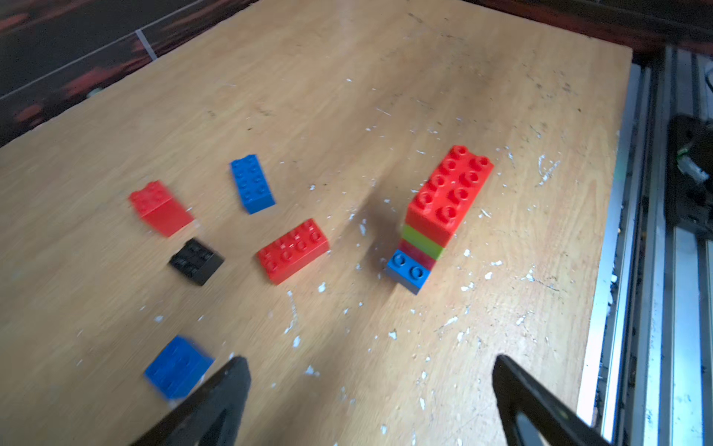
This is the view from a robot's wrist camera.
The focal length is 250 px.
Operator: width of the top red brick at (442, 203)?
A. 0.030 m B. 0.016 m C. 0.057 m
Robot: A
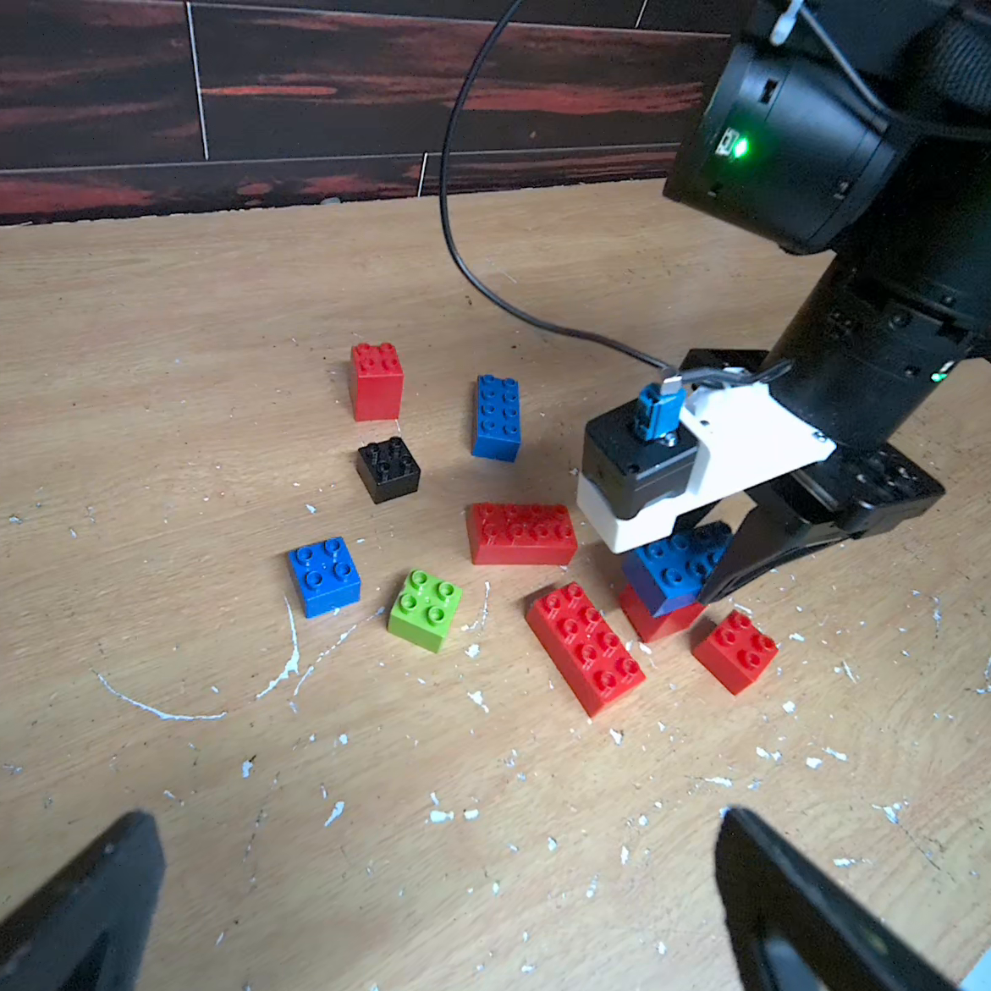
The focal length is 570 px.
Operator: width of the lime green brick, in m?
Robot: 0.033 m.
